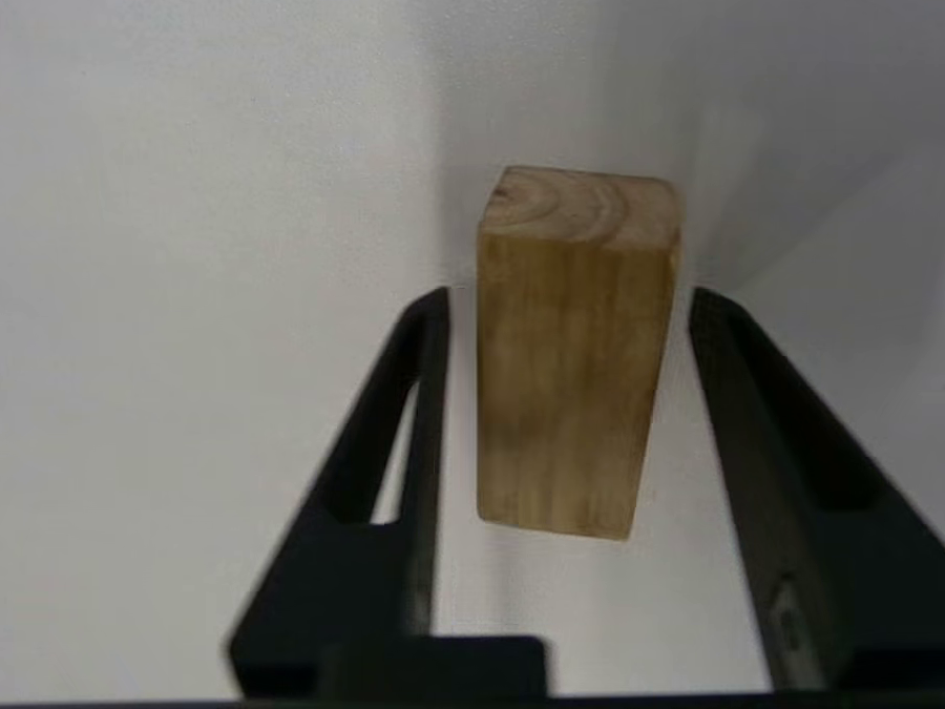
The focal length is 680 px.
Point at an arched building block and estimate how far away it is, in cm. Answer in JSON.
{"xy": [570, 374], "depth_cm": 11.4}
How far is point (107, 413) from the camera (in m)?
0.166
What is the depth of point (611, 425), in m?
0.119
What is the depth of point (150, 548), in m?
0.195
